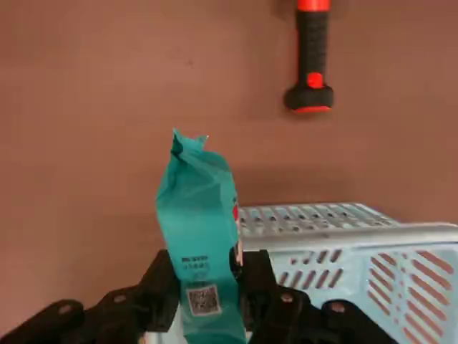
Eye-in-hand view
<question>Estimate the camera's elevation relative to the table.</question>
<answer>0.384 meters.</answer>
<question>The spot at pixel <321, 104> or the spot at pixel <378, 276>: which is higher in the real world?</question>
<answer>The spot at pixel <321, 104>.</answer>
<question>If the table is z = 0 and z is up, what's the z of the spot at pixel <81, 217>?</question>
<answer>0.000 meters.</answer>
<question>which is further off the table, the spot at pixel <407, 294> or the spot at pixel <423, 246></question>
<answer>The spot at pixel <423, 246>.</answer>
